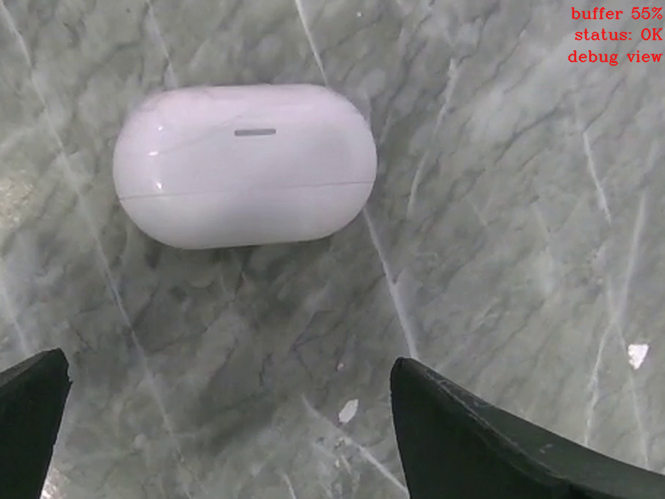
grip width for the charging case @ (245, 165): 4 cm
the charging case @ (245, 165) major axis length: 7 cm
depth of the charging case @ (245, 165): 14 cm
